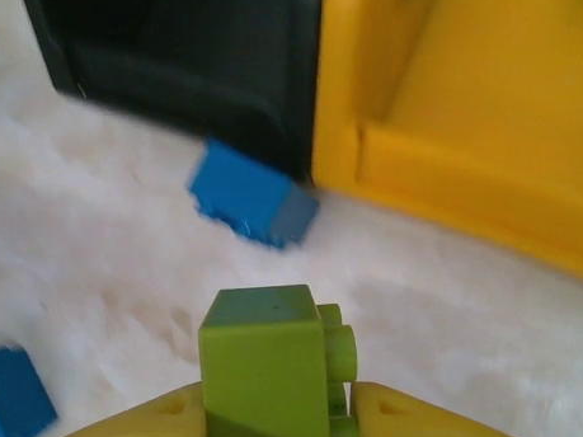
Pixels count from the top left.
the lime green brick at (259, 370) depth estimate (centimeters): 7.6
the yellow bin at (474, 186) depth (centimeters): 14.7
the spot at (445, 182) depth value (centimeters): 15.1
